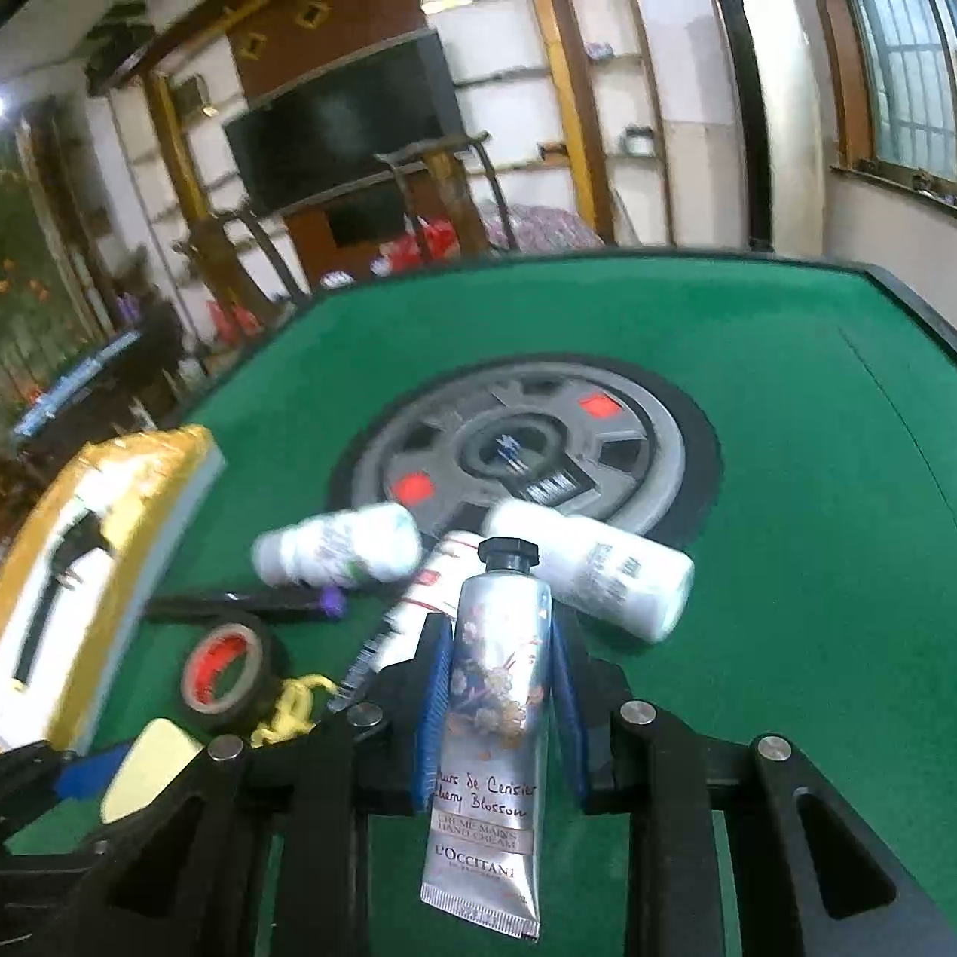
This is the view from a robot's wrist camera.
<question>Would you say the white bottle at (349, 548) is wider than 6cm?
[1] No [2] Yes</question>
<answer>1</answer>
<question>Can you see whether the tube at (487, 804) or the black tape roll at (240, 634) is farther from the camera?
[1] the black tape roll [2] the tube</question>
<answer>1</answer>
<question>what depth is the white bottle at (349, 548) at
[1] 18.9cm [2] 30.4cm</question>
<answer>1</answer>
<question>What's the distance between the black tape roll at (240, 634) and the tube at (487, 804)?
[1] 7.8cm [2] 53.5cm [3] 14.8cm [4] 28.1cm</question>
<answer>3</answer>
